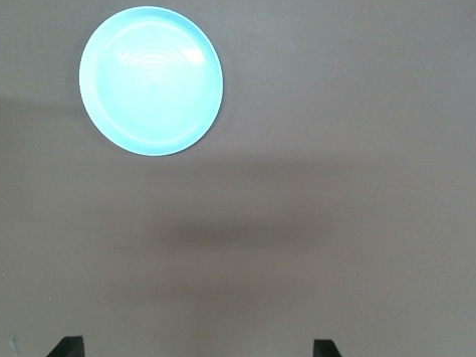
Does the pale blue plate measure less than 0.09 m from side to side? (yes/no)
no
